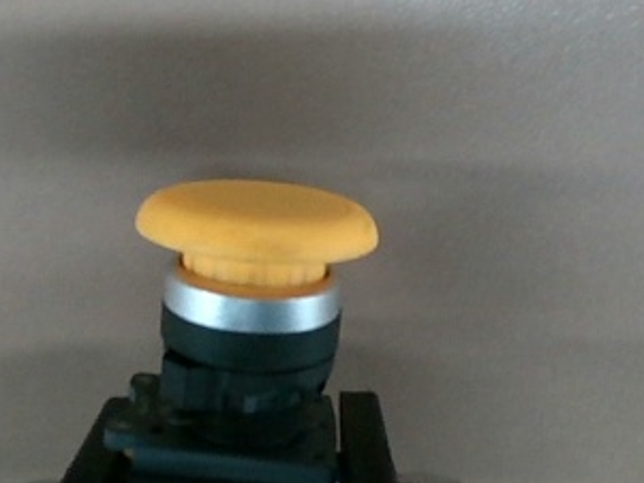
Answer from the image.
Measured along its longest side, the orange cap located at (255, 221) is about 0.041 meters.
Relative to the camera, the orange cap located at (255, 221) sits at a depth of 0.131 meters.
